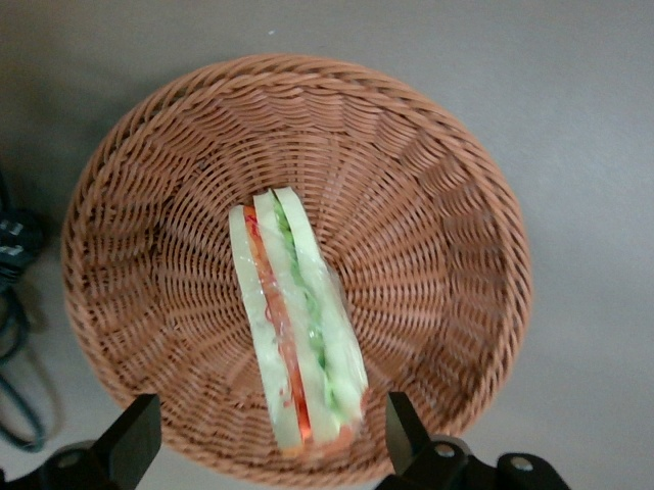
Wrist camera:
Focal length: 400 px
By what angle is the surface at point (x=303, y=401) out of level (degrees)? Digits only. 16
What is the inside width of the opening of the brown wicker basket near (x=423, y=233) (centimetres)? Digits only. 26.6
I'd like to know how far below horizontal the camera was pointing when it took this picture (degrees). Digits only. 74
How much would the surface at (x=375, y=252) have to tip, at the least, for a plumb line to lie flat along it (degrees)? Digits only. 83
